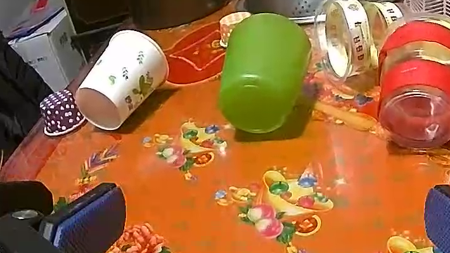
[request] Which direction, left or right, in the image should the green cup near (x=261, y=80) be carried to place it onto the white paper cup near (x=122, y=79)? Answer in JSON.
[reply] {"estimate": "left"}
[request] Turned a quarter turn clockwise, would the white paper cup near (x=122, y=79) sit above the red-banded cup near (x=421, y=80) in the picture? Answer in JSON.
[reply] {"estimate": "yes"}
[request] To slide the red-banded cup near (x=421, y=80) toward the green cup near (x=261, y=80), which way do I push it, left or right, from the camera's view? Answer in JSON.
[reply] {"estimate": "left"}
